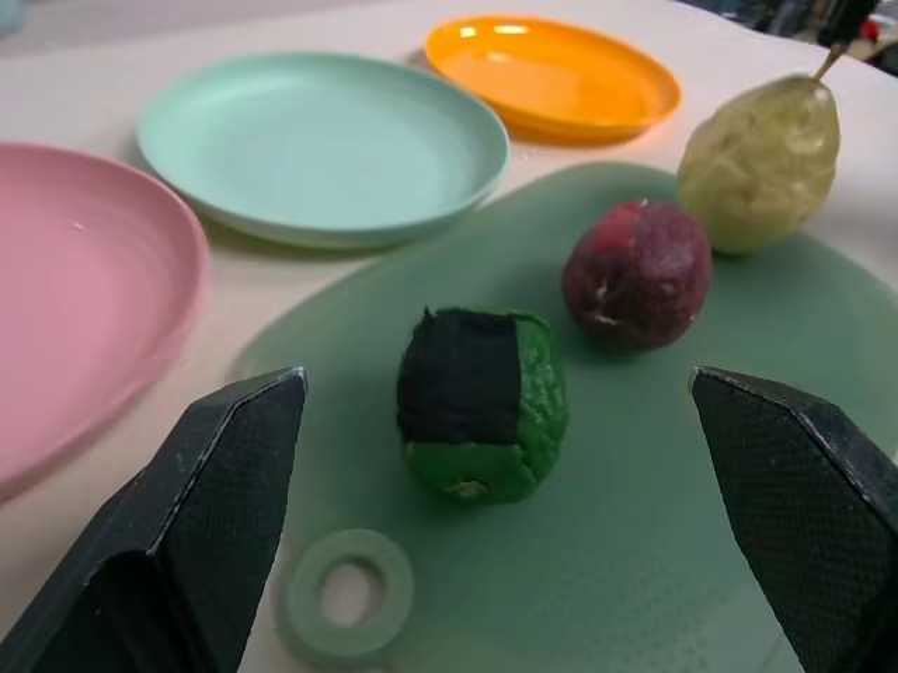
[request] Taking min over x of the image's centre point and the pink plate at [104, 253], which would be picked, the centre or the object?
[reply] The object
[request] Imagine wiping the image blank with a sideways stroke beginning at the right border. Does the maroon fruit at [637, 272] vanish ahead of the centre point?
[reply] Yes
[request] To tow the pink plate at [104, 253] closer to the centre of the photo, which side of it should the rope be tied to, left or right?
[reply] Right
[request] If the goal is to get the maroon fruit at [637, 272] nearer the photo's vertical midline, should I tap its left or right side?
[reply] Right
